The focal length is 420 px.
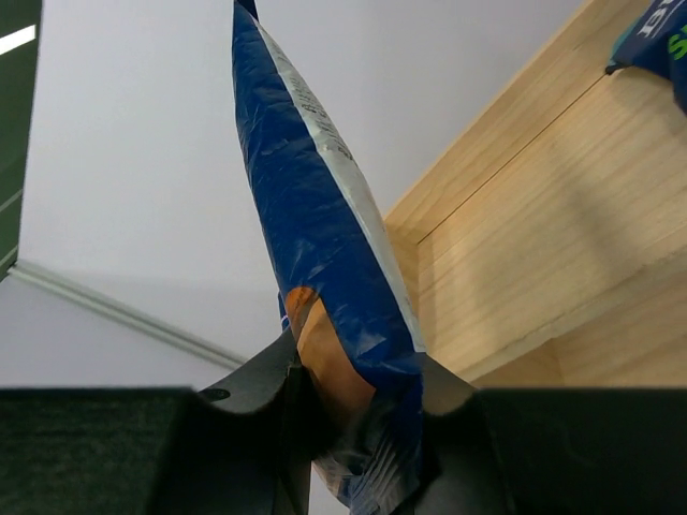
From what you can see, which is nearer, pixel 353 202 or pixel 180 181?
pixel 353 202

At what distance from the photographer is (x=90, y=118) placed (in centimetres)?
59.2

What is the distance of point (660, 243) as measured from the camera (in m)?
0.224

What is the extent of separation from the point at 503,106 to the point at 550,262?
15.1cm

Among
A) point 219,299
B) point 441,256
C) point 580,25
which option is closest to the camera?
point 580,25

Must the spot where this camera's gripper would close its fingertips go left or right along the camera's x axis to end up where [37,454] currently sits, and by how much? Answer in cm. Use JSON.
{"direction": "left", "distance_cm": 2.1}

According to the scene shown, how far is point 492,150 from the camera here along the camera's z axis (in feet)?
1.268

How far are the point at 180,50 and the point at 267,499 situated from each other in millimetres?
570

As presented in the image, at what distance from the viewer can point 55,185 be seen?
687 mm

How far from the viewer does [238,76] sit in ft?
0.442

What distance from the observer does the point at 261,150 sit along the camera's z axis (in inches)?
4.66

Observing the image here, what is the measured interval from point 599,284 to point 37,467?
0.275 m

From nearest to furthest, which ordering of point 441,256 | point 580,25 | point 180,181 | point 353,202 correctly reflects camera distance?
point 353,202 → point 580,25 → point 441,256 → point 180,181

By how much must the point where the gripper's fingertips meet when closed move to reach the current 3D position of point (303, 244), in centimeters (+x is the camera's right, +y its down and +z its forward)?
(-0.9, -2.4, -4.8)

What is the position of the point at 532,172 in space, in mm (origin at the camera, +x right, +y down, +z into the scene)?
(156, -76, 353)

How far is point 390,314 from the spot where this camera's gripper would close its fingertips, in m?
0.059

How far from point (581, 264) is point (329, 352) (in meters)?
0.230

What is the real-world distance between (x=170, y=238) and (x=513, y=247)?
0.603 meters

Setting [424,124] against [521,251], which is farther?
[424,124]

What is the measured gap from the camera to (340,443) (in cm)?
9.6

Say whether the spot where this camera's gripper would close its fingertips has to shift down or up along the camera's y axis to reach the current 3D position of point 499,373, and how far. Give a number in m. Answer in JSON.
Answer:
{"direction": "down", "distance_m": 0.093}

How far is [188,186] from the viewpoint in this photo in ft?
2.140

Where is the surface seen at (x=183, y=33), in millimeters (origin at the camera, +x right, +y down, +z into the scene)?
(-197, -273, 496)

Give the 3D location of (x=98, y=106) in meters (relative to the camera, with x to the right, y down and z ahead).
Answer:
(-0.346, -0.216, 0.577)

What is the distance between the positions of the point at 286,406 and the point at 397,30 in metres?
0.492

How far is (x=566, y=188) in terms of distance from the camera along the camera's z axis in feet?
1.012

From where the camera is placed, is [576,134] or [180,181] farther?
[180,181]
